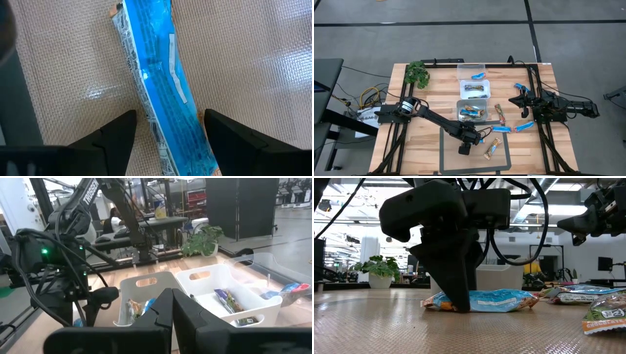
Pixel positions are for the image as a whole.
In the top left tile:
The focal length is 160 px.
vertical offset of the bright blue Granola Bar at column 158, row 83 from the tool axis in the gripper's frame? Up by 2.8 cm.
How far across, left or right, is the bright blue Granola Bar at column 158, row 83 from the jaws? Left by 0.9 cm.
